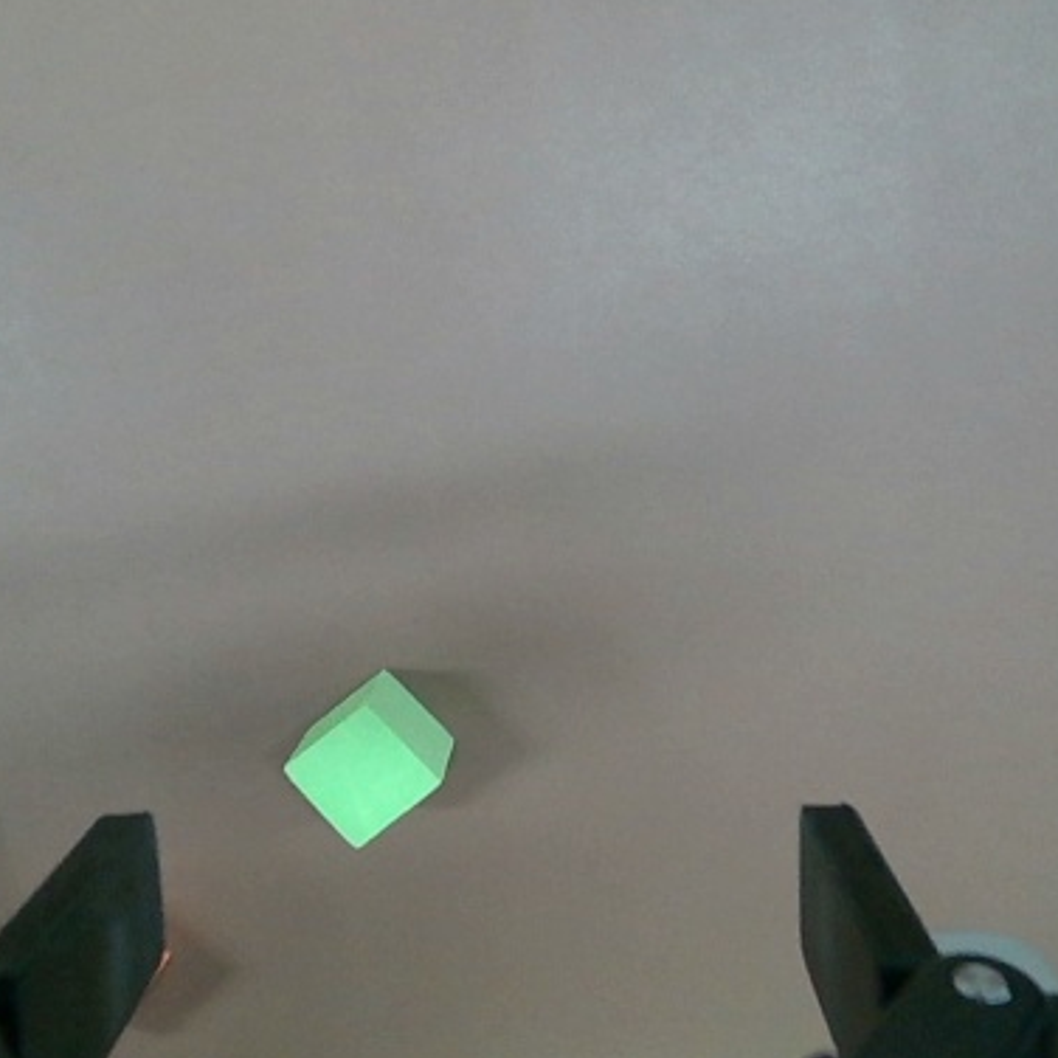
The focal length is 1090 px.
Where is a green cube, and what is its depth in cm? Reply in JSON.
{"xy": [372, 758], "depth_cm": 56.7}
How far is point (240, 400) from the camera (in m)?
0.611
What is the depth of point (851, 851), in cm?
13.3
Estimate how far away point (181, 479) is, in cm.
61.8
